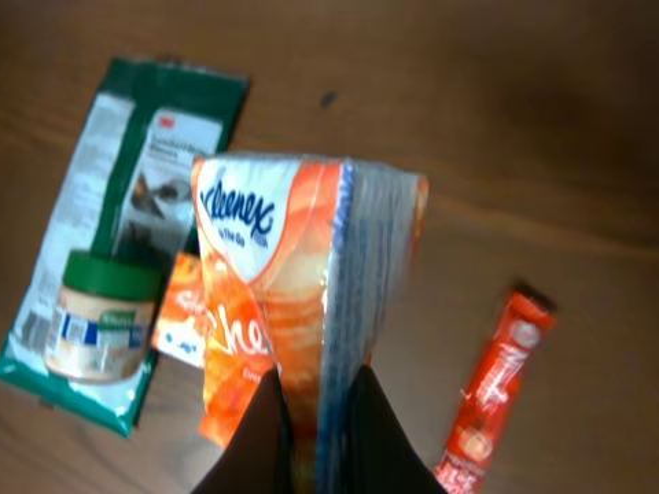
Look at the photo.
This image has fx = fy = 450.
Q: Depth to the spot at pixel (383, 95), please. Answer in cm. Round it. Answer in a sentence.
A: It's 34 cm away.
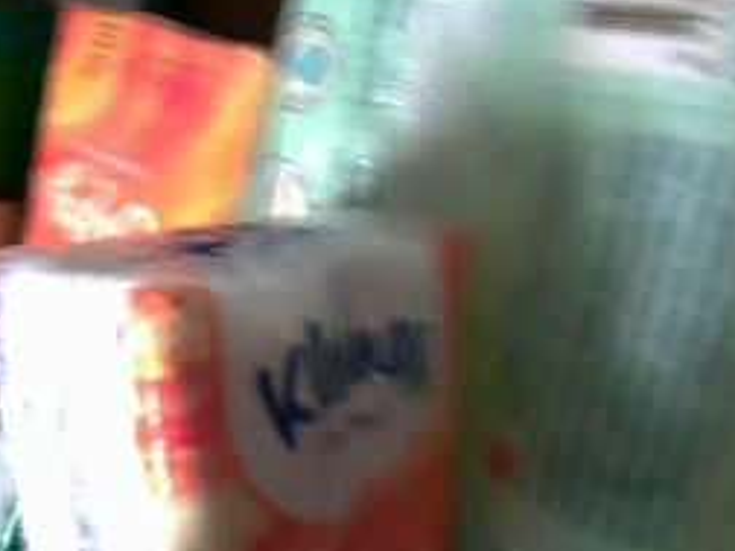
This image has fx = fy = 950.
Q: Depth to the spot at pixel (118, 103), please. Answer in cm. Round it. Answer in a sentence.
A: It's 15 cm away.
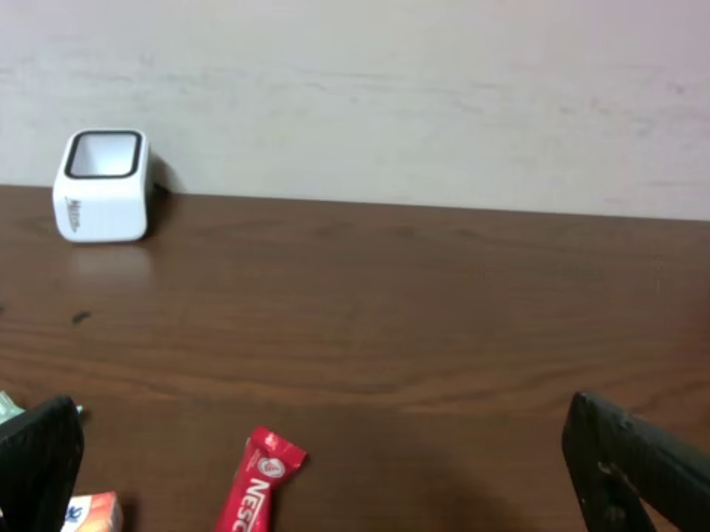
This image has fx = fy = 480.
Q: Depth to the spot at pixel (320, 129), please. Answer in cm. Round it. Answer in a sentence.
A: It's 57 cm away.
